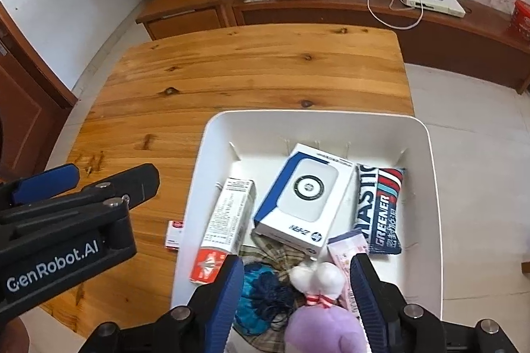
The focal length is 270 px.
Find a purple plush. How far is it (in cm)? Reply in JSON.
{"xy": [325, 336], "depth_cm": 18.3}
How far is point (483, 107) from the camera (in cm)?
113.2
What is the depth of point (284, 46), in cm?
44.3
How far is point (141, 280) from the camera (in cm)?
29.6
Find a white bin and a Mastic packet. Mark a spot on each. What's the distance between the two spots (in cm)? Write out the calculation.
White bin: at (316, 118), depth ≈ 28.0 cm
Mastic packet: at (379, 209), depth ≈ 27.4 cm
Difference across the image ≈ 11.8 cm
Depth difference = 28.0 − 27.4 = 0.6 cm
Distance = √(difference across the image² + depth difference²) = √(11.8² + 0.6²) = 11.8 cm
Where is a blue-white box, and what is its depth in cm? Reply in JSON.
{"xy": [307, 198], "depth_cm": 27.3}
